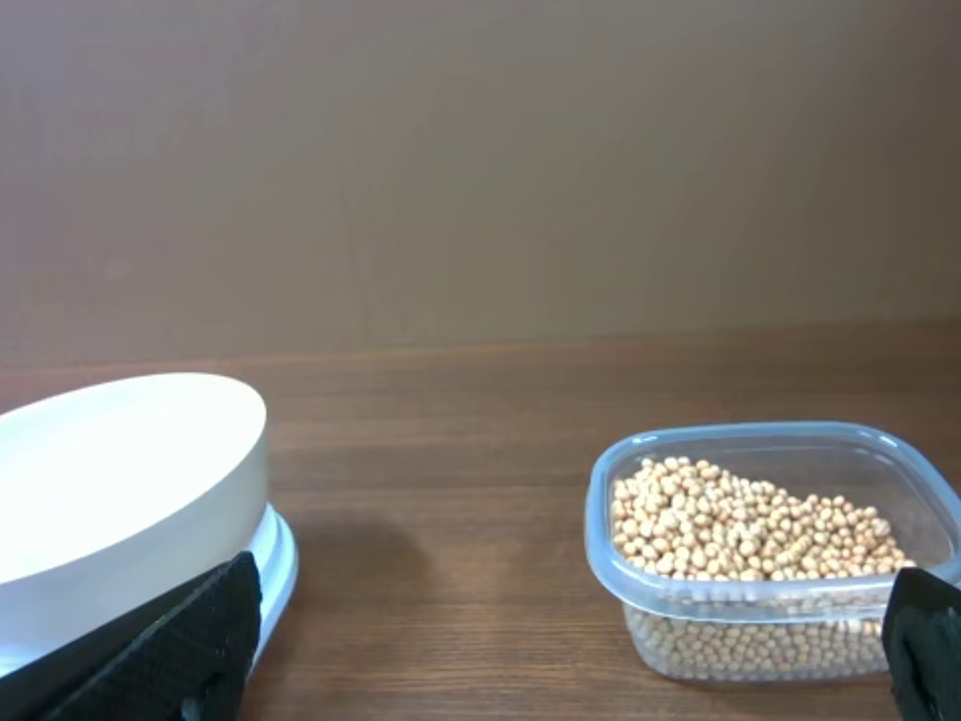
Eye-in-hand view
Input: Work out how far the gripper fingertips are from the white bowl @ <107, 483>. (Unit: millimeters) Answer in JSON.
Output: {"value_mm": 378}
